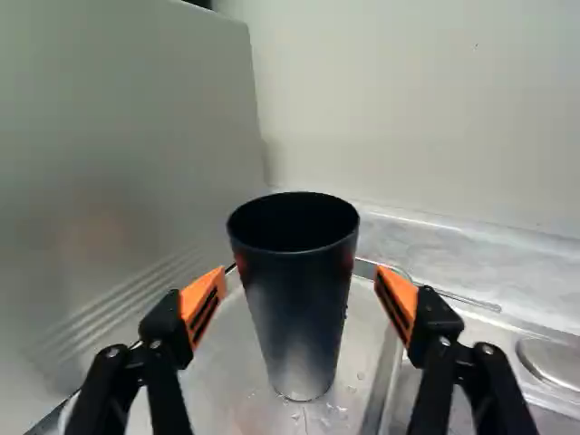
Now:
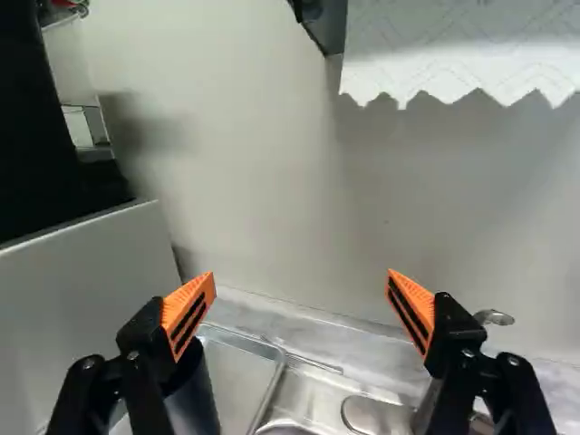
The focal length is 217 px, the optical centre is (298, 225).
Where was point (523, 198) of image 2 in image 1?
out of view
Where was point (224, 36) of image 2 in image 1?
out of view
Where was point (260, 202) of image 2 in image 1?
[402, 29]
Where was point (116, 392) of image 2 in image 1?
on the gripper
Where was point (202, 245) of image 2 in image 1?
[290, 130]
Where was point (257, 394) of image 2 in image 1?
[376, 319]
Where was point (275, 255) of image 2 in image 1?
[406, 128]
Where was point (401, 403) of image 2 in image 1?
out of view
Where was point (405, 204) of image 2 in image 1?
out of view
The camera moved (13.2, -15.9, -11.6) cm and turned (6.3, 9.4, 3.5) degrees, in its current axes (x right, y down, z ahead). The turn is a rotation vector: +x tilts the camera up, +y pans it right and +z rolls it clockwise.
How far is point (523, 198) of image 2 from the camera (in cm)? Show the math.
Match in image 1: out of view, so can't triangulate
Depth ≈ 26.7 cm
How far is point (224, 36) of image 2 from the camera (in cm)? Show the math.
Match in image 1: out of view, so can't triangulate
Depth ≈ 31.3 cm
